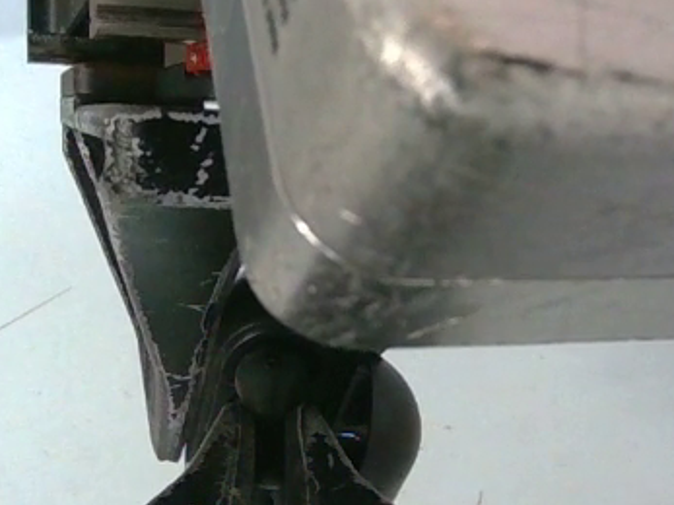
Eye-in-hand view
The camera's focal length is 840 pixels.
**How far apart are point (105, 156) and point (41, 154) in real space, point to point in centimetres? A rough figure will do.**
28

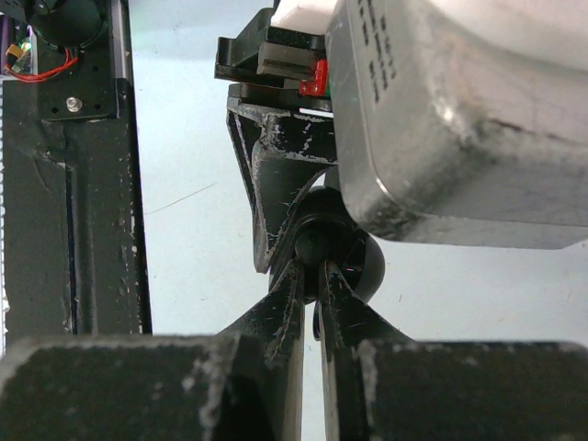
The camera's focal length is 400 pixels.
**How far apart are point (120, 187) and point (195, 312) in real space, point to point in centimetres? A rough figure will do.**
14

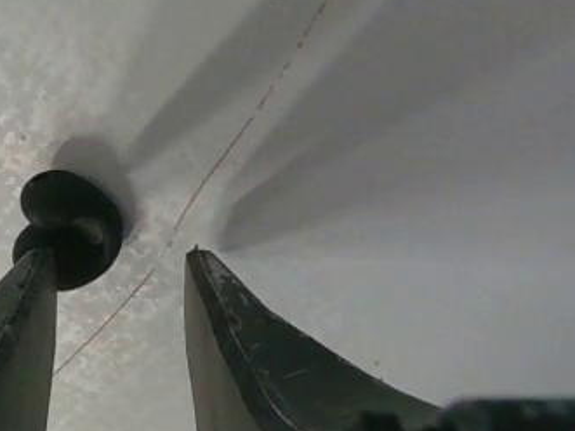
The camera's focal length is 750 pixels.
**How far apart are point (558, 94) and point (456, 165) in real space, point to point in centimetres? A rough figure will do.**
2

